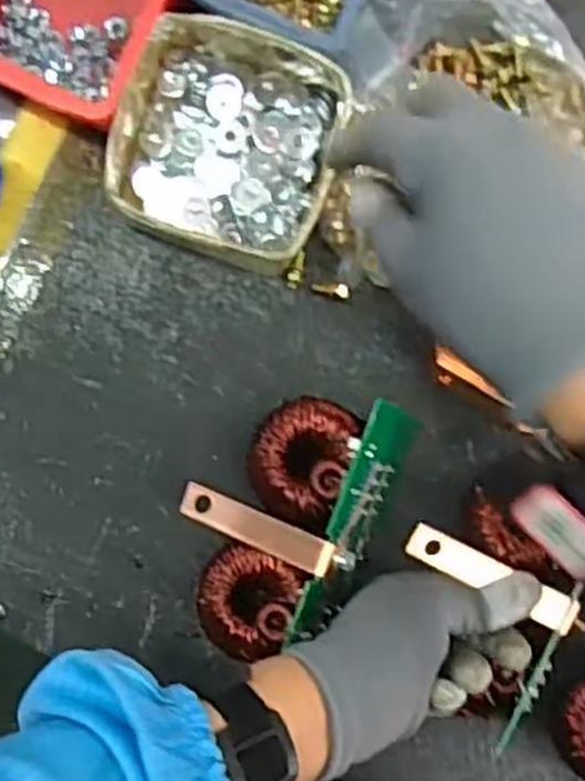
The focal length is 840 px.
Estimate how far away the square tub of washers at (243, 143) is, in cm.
46.5
